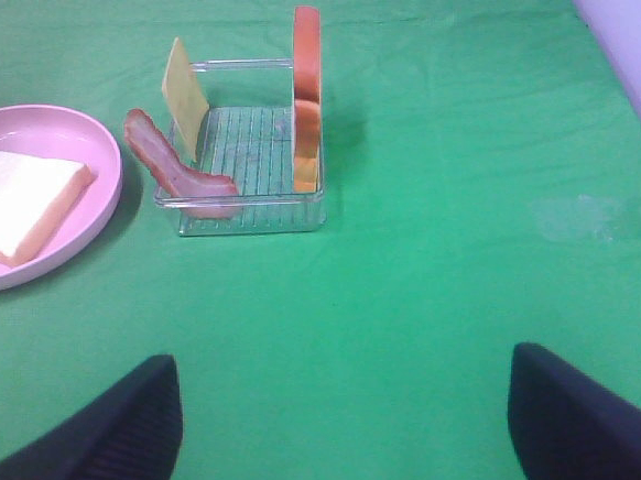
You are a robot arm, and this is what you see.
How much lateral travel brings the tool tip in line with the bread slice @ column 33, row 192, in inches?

left 9.5 in

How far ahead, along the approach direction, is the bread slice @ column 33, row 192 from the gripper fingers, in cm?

approximately 34.3 cm

